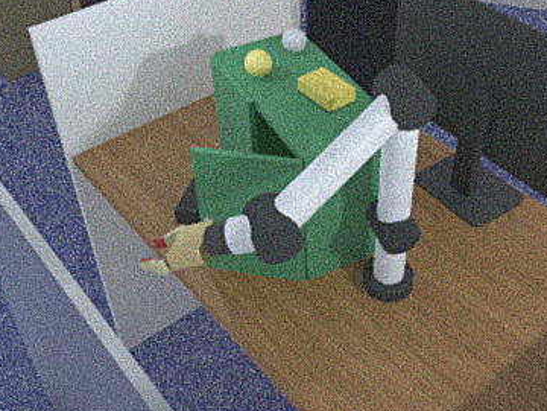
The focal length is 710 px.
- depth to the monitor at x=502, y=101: 1.44 m
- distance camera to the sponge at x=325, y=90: 1.37 m
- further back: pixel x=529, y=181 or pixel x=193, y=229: pixel x=529, y=181
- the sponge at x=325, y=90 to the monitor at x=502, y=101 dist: 0.38 m
